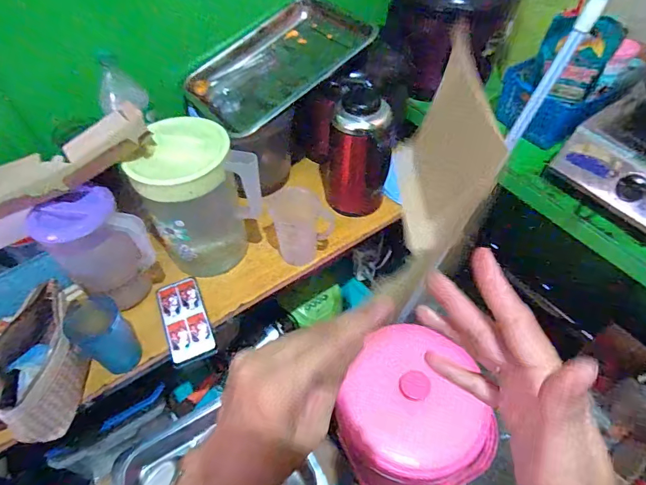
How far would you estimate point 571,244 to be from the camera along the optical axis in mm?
852

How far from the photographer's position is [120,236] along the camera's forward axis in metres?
0.660

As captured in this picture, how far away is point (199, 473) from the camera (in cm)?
25.7

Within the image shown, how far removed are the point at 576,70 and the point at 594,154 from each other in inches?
7.43

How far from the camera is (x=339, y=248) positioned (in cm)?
84.4

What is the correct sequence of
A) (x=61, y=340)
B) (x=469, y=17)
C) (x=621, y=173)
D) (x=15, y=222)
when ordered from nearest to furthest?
(x=61, y=340)
(x=15, y=222)
(x=621, y=173)
(x=469, y=17)

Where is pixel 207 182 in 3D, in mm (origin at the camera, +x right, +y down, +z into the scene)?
(-181, -95, 658)

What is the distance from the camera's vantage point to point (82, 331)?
59.9 cm

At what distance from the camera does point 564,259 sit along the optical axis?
870 millimetres

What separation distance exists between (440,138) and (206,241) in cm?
62.4

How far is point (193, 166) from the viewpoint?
2.083ft

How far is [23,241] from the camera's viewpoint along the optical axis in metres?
0.702

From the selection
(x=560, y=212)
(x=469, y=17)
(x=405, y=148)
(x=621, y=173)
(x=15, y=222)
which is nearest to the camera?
(x=15, y=222)

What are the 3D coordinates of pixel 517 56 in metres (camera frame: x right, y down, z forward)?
(0.474, -0.454, 1.021)

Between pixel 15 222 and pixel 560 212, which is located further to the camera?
pixel 560 212

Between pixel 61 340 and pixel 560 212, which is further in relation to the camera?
pixel 560 212

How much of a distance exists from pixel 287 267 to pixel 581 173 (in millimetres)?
583

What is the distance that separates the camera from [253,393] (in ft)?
0.777

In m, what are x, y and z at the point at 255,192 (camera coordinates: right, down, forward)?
(-0.115, -0.086, 0.714)

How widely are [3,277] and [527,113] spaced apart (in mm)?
975

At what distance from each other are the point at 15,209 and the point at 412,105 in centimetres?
85.0

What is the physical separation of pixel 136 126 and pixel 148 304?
1.080 ft

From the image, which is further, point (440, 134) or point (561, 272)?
point (440, 134)
